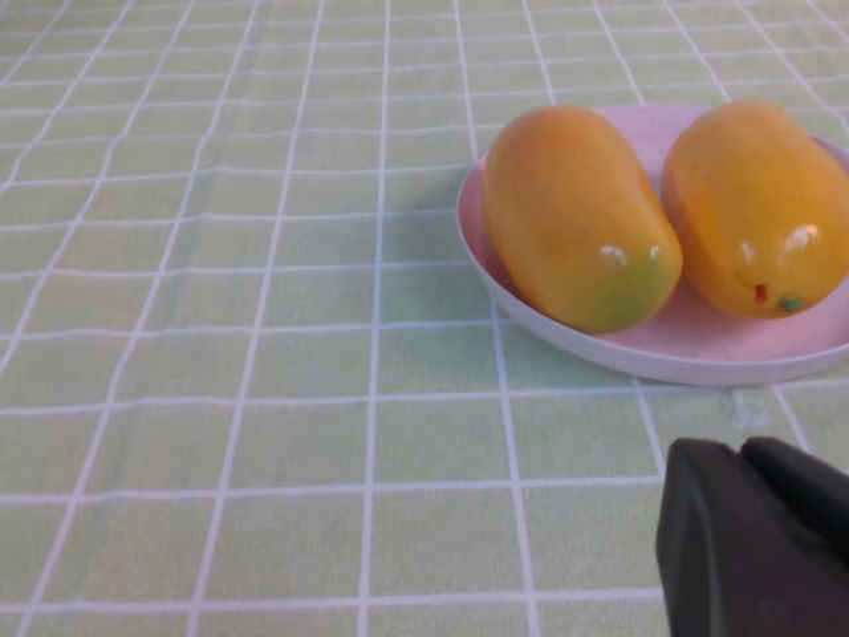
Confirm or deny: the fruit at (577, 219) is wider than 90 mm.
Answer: no
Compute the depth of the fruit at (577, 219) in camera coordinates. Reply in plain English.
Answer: Somewhere near 276 mm.
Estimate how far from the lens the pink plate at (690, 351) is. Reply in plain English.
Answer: Somewhere near 299 mm.
